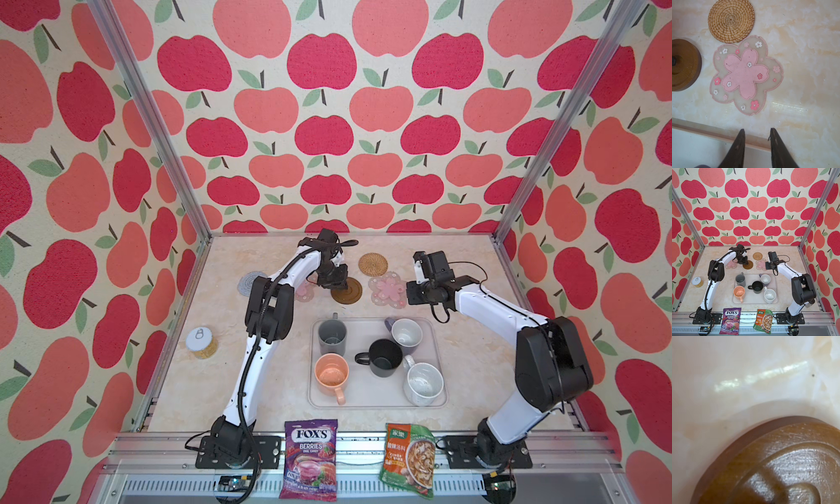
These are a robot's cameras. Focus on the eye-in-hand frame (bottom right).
the flat-lying brown disc at (809, 462) to the point at (673, 486) straight line:
6.5 cm.
the point at (710, 376) to the point at (699, 453) straight line:
3.1 cm.
the point at (776, 493) to the point at (789, 336) straight line:
7.5 cm.
